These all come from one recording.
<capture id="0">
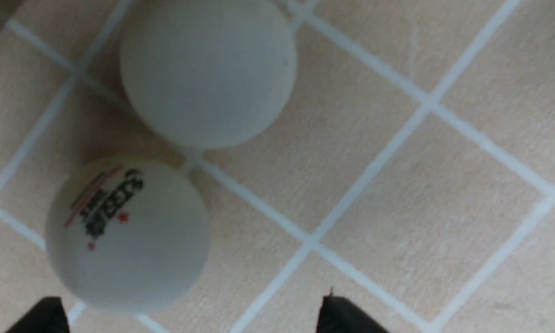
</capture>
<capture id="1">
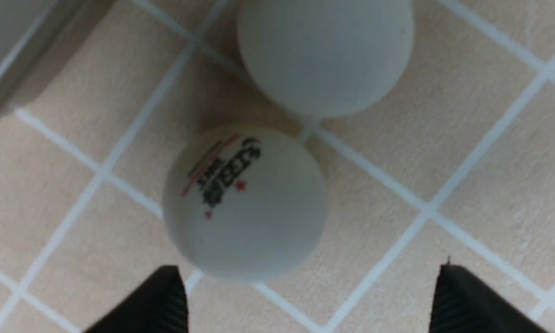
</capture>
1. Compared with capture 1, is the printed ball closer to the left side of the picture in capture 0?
yes
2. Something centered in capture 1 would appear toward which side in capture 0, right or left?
left
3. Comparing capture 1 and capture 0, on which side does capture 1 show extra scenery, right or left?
left
